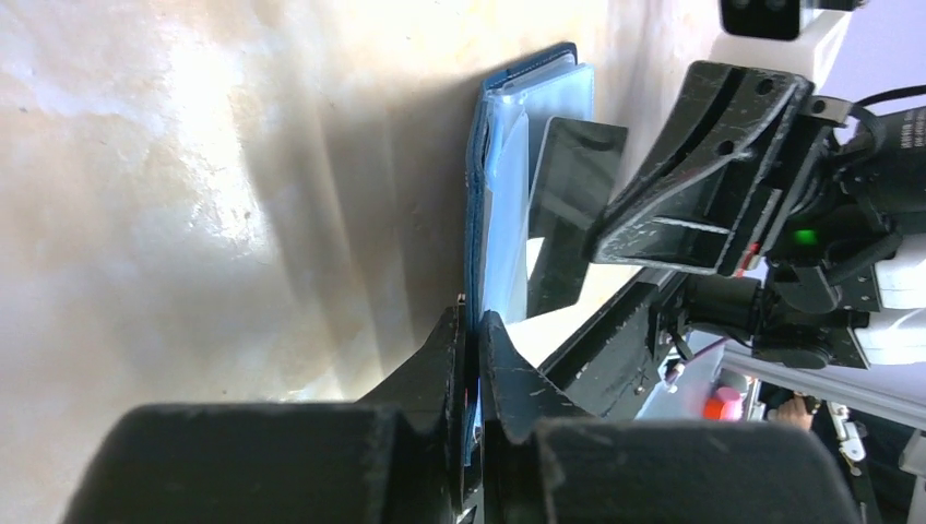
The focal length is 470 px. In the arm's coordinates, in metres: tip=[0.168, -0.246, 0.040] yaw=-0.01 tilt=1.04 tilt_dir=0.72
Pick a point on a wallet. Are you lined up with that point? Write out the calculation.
Wallet: pixel (542, 90)
Going straight down, the gripper lands at: (404, 303)
Gap right in the image ≈ 0.056 m
Gap up in the image ≈ 0.075 m
Image right, in the arm's axes = (cos(yaw), sin(yaw)) = (cos(-0.01), sin(-0.01)) = (1.000, -0.010)
Image up, in the arm's axes = (-sin(yaw), cos(yaw)) = (0.010, 1.000)
Move = gap right * image right + gap up * image up = 0.056 * (1.000, -0.010) + 0.075 * (0.010, 1.000) = (0.057, 0.074) m
Target = tip + move = (0.168, -0.246) + (0.057, 0.074) = (0.225, -0.172) m
Distance to move = sqrt(0.057^2 + 0.074^2) = 0.093 m
Lined up (within 0.02 m)? 0.093 >= 0.02, so no
